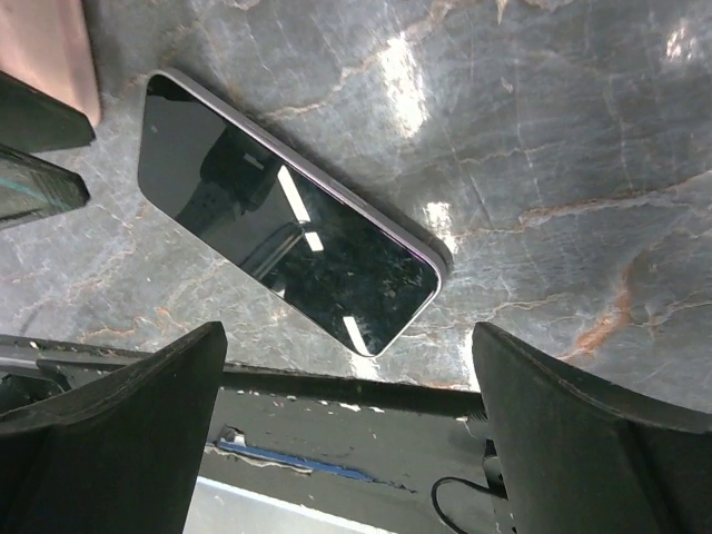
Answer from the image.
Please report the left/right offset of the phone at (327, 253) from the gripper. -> left: 0.009m
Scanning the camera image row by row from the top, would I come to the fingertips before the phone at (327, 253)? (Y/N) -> N
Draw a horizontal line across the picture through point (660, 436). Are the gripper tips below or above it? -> above
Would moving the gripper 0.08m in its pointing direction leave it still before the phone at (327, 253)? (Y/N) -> N
